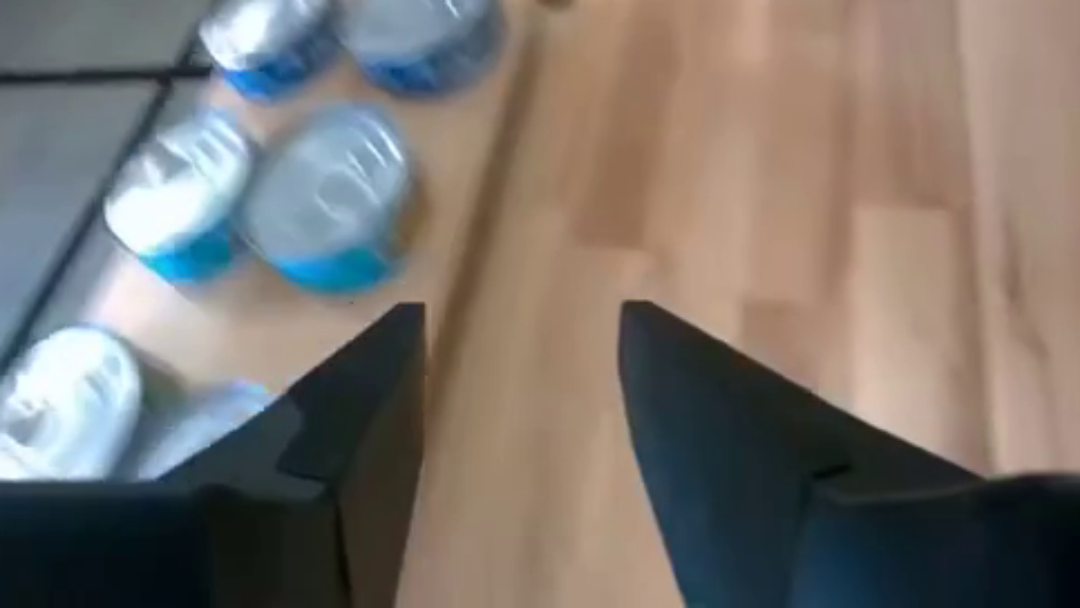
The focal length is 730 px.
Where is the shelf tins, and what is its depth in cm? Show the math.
Location: (332, 188)
Opposite edges: (308, 289), (348, 103)
Size in the image = sqrt((348 - 308)^2 + (289 - 103)^2) = 190 px
Real size ≈ 9.0 cm
Distance from the camera = focal length * real size / size in the image = 730 * 9.0 / 190 = 34.6 cm
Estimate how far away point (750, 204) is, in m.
0.334
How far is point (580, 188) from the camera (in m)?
0.370
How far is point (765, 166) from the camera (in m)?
0.342
